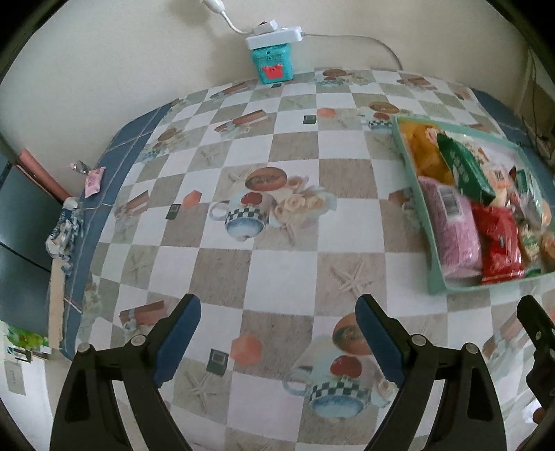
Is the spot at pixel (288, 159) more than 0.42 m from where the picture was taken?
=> no
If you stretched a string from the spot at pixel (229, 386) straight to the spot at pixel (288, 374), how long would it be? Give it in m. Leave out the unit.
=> 0.058
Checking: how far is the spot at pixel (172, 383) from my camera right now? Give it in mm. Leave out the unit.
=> 169
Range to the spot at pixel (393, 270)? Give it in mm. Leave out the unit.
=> 178
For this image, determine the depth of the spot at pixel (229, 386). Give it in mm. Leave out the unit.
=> 160
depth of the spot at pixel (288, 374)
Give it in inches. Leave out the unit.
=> 6.2
